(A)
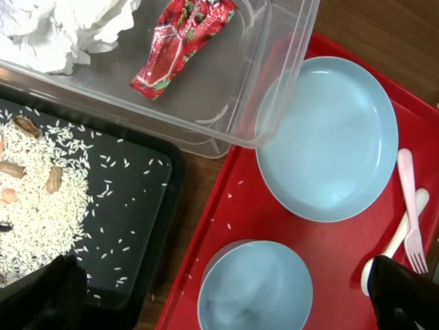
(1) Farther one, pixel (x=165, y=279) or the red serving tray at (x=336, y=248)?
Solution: The red serving tray at (x=336, y=248)
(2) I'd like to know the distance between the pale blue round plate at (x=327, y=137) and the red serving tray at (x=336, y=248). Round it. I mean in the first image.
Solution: 13 cm
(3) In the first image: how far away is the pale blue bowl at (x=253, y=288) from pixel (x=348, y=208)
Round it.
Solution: 14 cm
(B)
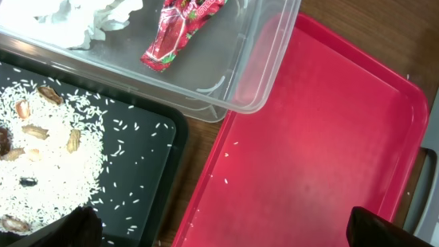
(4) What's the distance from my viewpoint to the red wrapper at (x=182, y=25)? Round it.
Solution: 29 cm
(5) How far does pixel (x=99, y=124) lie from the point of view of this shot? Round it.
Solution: 28 cm
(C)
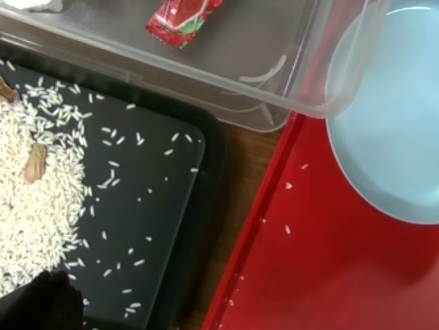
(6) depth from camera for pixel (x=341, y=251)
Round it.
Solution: 33 cm
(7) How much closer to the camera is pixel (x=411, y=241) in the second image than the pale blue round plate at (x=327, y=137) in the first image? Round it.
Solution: 28 cm
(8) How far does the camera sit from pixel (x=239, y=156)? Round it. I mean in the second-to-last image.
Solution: 32 cm
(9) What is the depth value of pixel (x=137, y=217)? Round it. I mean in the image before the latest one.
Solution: 29 cm
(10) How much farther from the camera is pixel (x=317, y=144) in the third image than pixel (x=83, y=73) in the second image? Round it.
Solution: 4 cm
